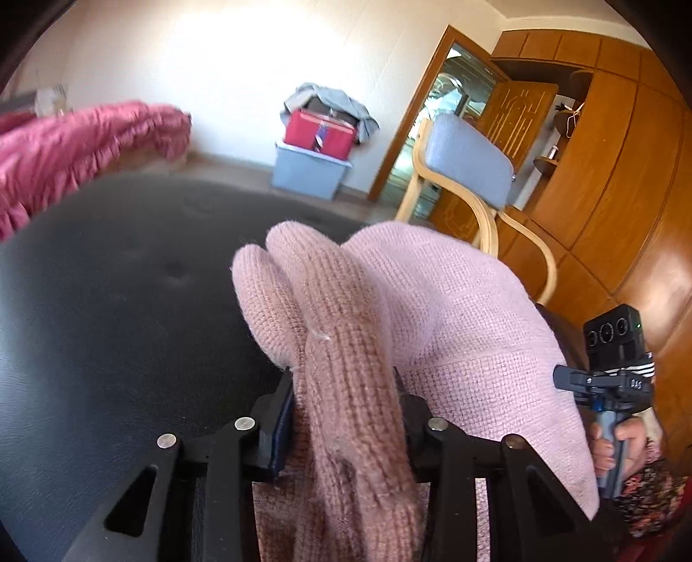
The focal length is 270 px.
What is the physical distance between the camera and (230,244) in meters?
0.243

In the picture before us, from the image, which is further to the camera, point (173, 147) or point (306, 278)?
point (173, 147)

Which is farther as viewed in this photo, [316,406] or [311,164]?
[311,164]

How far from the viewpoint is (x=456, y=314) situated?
0.543 ft

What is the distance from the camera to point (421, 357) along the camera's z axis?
0.145 m

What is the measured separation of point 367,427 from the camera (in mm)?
74

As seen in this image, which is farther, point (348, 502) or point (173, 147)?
point (173, 147)

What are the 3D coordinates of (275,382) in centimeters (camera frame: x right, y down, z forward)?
(-3.9, 4.9, 15.5)

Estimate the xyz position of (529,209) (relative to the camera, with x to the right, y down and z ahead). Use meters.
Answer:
(1.276, -0.625, 1.394)

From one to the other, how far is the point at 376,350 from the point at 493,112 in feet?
9.642

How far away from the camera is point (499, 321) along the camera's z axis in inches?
6.46

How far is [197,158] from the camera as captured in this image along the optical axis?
182.2 centimetres

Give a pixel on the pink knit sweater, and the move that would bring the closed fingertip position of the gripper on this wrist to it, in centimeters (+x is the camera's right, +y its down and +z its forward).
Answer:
(433, 303), offset (6.0, -3.4, 3.6)

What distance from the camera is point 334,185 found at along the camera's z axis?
1.944 meters

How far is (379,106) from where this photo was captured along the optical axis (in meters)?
1.812

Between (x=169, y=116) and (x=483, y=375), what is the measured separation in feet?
5.305

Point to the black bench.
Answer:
(108, 324)

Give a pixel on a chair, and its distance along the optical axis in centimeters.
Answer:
[467,160], 71.8 centimeters

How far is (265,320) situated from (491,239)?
0.527 metres
